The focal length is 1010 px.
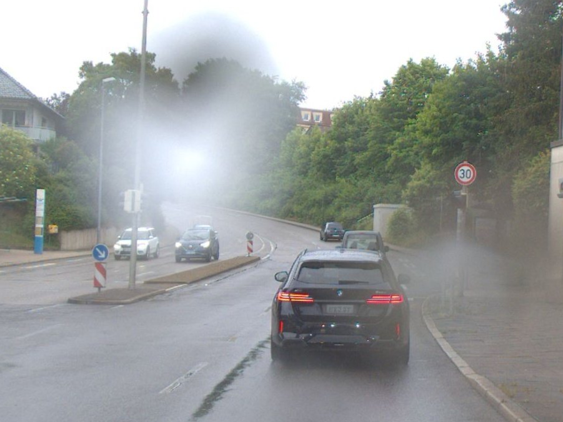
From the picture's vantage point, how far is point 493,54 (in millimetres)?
57646

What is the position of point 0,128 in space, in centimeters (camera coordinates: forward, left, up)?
(6223, 1683, 470)

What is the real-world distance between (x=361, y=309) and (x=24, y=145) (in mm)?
53284

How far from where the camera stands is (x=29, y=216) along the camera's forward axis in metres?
61.2

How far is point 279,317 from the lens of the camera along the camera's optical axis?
490 inches

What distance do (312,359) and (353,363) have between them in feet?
1.68

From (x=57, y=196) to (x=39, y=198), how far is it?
1.14 m

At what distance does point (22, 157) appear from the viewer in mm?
62104

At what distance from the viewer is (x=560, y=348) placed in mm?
14579

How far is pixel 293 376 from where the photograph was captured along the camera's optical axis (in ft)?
39.7

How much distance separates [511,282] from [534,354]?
2011cm

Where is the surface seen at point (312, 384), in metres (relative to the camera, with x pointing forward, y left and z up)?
(12.47, -0.38, -2.06)

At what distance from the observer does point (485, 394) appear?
10264mm

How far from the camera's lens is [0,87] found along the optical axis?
2921 inches

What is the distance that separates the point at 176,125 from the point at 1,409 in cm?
7141

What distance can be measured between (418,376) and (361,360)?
74 cm

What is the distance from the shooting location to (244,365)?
12.6m

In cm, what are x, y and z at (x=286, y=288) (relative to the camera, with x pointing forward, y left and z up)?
(1254, -6, -92)
